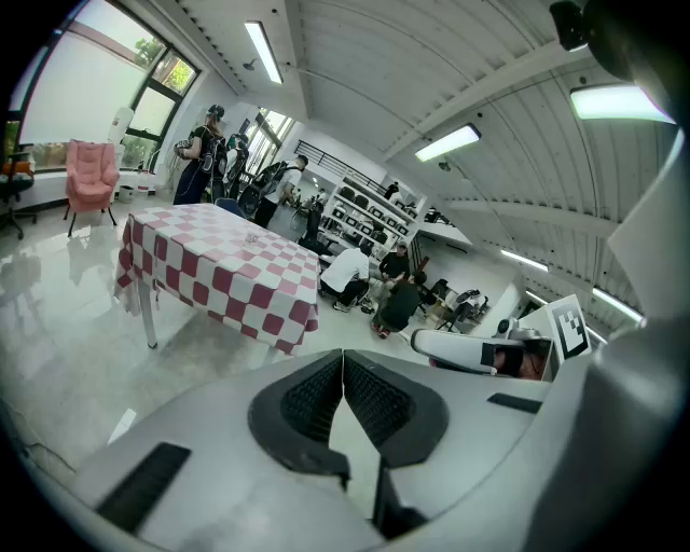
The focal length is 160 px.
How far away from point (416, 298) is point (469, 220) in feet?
11.69

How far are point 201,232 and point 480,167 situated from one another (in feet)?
10.96

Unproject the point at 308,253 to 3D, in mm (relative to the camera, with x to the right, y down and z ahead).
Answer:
(-214, -116, 997)

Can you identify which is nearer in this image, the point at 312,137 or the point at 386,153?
the point at 386,153

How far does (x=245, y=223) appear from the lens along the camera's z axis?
0.86m

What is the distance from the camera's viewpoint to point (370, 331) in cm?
219.1

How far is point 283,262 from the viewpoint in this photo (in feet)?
2.26

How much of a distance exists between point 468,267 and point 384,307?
17.401ft

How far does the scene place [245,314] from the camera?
20.08 inches

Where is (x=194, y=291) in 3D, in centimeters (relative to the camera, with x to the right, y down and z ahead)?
(-51.9, 6.8, 45.1)

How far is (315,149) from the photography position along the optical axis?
729.2 centimetres

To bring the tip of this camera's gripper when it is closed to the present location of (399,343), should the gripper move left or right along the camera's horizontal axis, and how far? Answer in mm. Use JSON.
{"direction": "right", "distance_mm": 847}

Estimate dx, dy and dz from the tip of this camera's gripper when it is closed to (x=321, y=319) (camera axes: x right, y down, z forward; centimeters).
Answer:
(-26.4, 51.4, 178.6)

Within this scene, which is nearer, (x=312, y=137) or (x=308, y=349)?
(x=308, y=349)

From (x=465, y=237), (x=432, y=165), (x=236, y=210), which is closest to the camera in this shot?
(x=236, y=210)

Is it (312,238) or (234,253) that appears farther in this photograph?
(312,238)

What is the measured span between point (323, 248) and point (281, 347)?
2287 millimetres

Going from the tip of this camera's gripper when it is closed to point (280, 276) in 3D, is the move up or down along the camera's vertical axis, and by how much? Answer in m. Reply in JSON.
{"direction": "up", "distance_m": 0.038}

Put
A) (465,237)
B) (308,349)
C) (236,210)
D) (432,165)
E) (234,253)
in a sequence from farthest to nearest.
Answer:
(465,237) → (432,165) → (308,349) → (236,210) → (234,253)

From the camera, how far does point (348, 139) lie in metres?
3.10

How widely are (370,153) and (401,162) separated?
74.8cm

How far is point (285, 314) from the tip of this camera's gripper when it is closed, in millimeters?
479

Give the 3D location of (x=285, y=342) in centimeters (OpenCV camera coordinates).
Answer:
(-21.9, 26.5, 56.8)

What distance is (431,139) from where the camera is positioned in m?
1.92

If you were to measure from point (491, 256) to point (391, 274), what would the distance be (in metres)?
4.62

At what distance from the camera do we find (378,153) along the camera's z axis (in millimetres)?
3252

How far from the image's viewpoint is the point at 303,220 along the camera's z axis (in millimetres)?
5704
